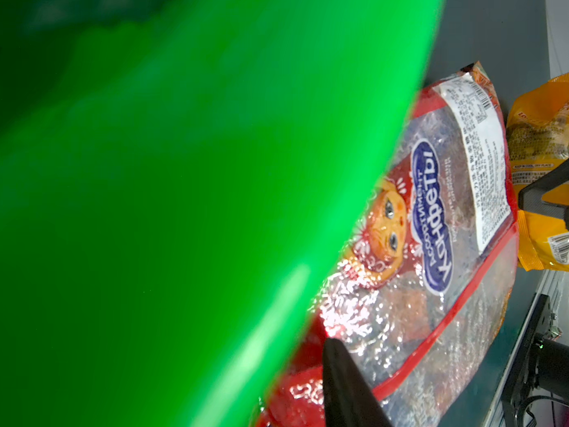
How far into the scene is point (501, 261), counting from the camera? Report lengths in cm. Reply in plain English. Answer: Point (501, 261) has a depth from the camera of 18 centimeters.
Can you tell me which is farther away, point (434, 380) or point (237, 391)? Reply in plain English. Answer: Between point (434, 380) and point (237, 391), the object deeper in the scene is point (434, 380).
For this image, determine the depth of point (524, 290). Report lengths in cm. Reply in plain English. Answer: Point (524, 290) lies at roughly 39 centimeters from the camera.
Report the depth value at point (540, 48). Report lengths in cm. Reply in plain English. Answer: Looking through the camera, point (540, 48) is about 37 centimeters away.
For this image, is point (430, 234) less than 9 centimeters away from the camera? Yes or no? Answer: No
